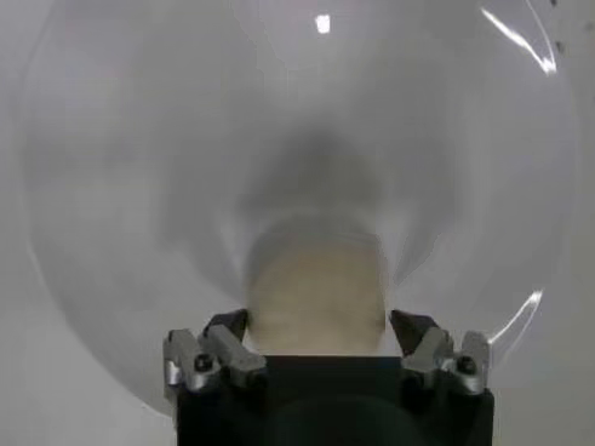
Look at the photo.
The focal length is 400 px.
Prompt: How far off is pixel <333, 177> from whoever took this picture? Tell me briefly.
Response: Approximately 24.2 cm.

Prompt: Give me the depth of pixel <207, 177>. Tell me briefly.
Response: That's 23.3 cm.

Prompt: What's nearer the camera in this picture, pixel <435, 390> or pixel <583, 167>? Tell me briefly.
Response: Pixel <435, 390> is in front.

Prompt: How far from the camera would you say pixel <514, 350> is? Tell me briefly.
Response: It's 26.4 cm away.

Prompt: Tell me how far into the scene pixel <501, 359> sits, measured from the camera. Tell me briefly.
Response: That's 26.3 cm.

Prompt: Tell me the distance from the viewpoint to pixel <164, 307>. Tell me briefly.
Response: I'd estimate 23.4 cm.

